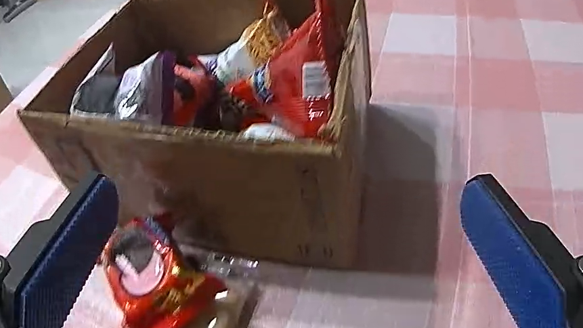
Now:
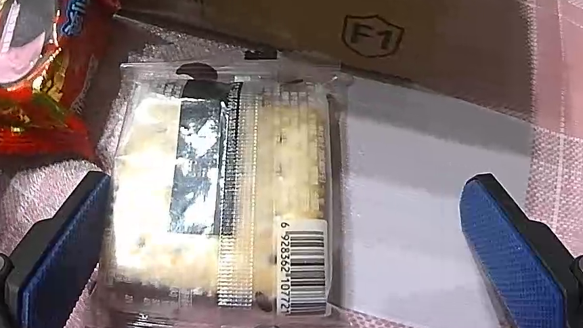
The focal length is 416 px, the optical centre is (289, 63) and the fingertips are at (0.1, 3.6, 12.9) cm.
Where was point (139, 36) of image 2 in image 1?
[195, 252]
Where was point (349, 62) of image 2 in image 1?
[311, 263]
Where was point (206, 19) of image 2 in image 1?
[232, 245]
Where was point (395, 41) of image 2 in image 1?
[329, 252]
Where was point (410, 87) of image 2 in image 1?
[349, 271]
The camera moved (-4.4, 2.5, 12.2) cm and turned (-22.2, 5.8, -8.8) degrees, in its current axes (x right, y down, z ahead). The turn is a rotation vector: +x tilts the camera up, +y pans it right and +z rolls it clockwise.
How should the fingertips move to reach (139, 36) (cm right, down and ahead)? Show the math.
Match in image 1: (195, 252)
Lens distortion: too large to triangulate
Depth by eye ≈ 15.9 cm
Right of the camera ≈ -6.0 cm
Down from the camera ≈ -1.1 cm
Offset = (right, down, depth) − fingertips = (-6.0, -1.1, 15.9) − (0.1, 3.6, 12.9) = (-6.1, -4.7, 3.0) cm
Would the fingertips close on that exact spot? no
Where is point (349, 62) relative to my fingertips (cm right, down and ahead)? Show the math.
Match in image 1: (311, 263)
Lens distortion: noticeable, but triangulation still works here
With the camera's turn undone = (311, 263) rotated by (22.2, -5.8, 8.8) degrees = (252, 87)
Parallax in x = 252 − 349 = -97 px
Pixels from centre = 252 − 289 = -37 px
Depth = (focal length × move right − pixels from centre × move ahead) / parallax = (416 × (-4.4) − (-37) × 12.2) / (-97) = (-1830.4 − (-451.4)) / (-97) = -1379 / (-97) = 14.2 cm
Right of the camera = (x − centre x) × depth / focal length = (349 − 289) × 14.2 / 416 = 2.0 cm
Down from the camera = (y − centre y) × depth / focal length = (62 − 63) × 14.2 / 416 = 0.0 cm
Offset = (right, down, depth) − fingertips = (2.0, 0.0, 14.2) − (0.1, 3.6, 12.9) = (1.9, -3.6, 1.3) cm
Would the fingertips close on that exact spot? no
